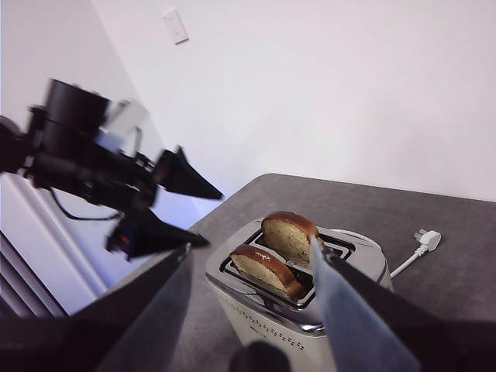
Relative to the jaws, the side-to-side position of the toaster is 0.7 cm right.
Projected onto the approach axis, the distance from the fingertips to the bread at x=256, y=263 comes to 25.0 cm.
The depth of the toaster is 41.5 cm.
To line the gripper up with the toaster in its own frame, it must move 22.1 cm down.
